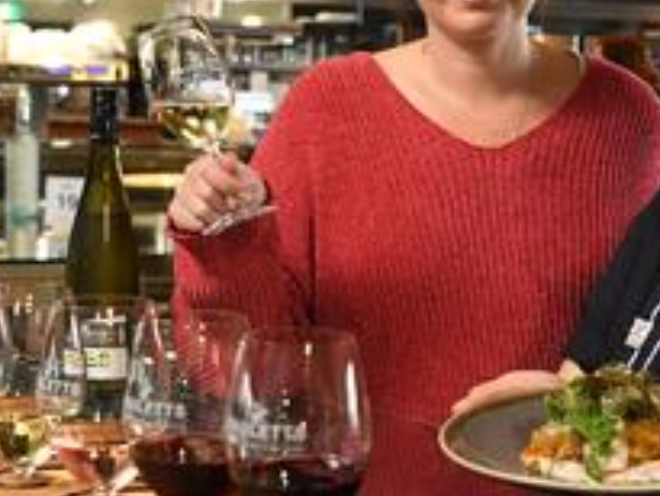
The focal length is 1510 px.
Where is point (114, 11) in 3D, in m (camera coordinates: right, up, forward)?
(-1.06, 1.19, 7.83)

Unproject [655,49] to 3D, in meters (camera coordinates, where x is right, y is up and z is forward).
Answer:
(1.60, 0.98, 7.33)

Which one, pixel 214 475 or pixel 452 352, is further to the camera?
pixel 452 352

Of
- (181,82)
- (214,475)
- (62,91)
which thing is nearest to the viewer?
(214,475)

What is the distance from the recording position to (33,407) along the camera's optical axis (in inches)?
55.4

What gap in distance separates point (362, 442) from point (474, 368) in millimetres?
485

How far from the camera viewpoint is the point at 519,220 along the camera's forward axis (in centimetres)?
167

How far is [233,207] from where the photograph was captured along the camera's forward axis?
1540 mm

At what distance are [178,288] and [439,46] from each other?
0.40 metres

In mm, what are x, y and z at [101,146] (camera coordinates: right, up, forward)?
(-308, 139, 2141)

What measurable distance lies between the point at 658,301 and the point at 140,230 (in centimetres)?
286

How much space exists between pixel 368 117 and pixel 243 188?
0.84 ft

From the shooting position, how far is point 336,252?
170cm

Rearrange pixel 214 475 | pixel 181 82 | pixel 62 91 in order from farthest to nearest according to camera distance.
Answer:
pixel 62 91
pixel 181 82
pixel 214 475

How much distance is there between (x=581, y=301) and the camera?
1.65m

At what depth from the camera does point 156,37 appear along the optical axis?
160 cm

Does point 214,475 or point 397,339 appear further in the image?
point 397,339

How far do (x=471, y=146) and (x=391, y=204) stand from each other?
0.11m

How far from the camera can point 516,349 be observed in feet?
5.36

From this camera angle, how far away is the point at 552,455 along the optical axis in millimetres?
1162

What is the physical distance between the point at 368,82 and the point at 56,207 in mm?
2536

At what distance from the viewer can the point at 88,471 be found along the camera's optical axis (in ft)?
4.37
